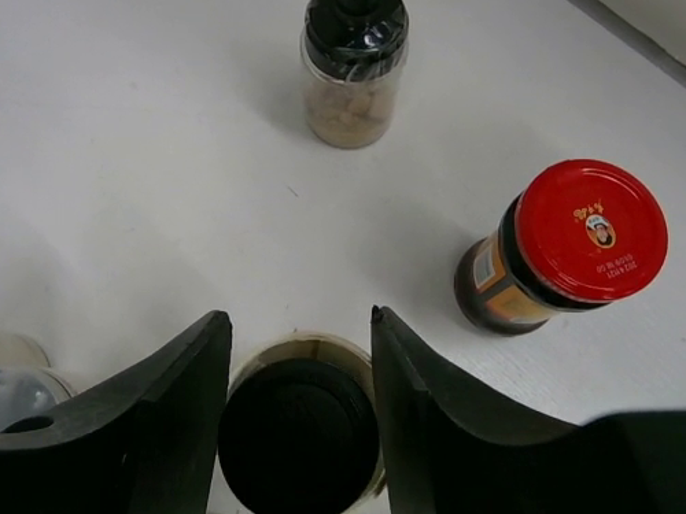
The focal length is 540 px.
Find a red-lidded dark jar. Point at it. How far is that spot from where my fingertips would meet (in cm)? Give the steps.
Where the fingertips would meet: pixel (300, 320), depth ≈ 14.9 cm
Red-lidded dark jar: pixel (578, 246), depth ≈ 23.2 cm
Forward = object depth - fingertip depth = 23.2 - 14.9 = 8.3 cm
Right of the fingertips ≈ 11.7 cm
Down from the fingertips ≈ -2.1 cm
Total distance = sqrt(forward^2 + right^2 + down^2) = sqrt(8.3^2 + 11.7^2 + (-2.1)^2) = 14.5 cm
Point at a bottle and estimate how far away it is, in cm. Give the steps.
Position in the image: (354, 34)
Edge pixels: (300, 45), (406, 50)
Size in the image = sqrt((406 - 300)^2 + (50 - 45)^2) = 106 px
Real size ≈ 6.1 cm
Distance = focal length * real size / size in the image = 540 * 6.1 / 106 = 31.1 cm
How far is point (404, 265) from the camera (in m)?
0.368
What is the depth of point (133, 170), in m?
0.388
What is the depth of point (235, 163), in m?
0.389
